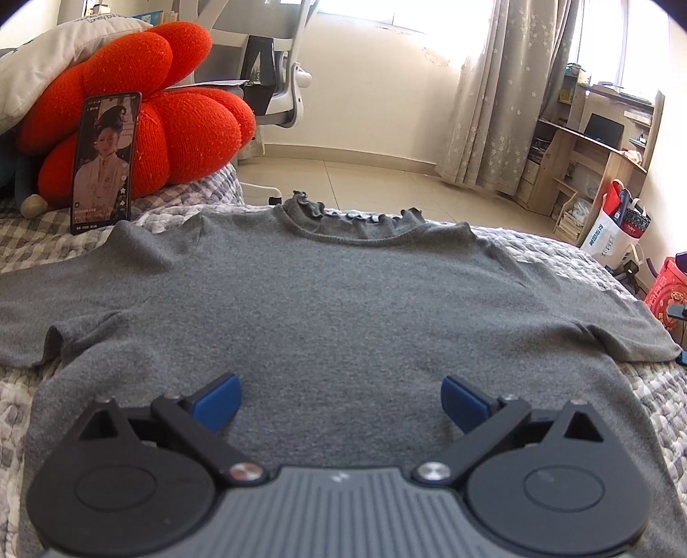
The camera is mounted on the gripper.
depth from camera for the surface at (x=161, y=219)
Around 10.4 in
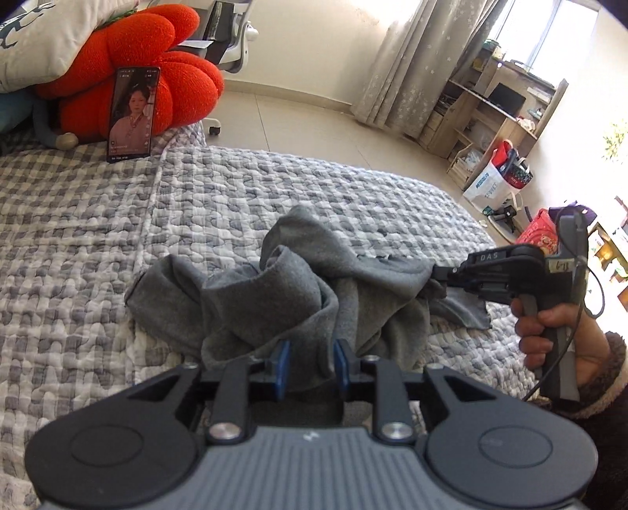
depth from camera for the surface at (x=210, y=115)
Around 56.1 in
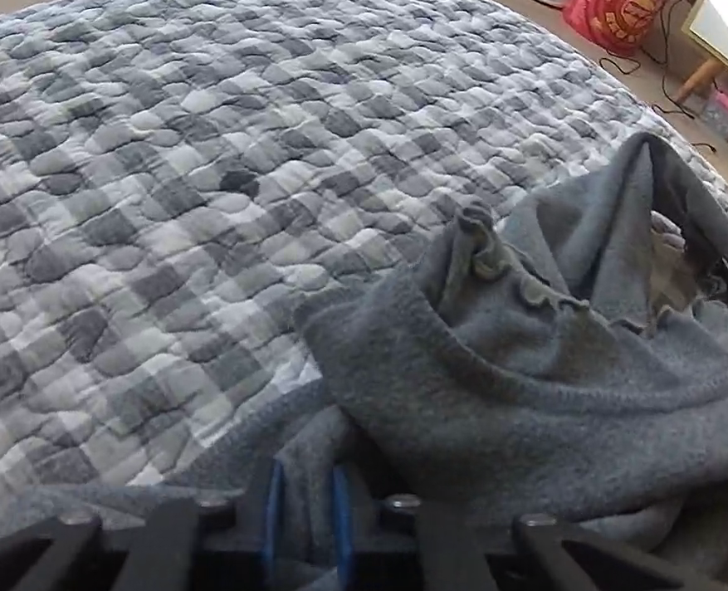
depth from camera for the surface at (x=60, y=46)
Around 10.8 in
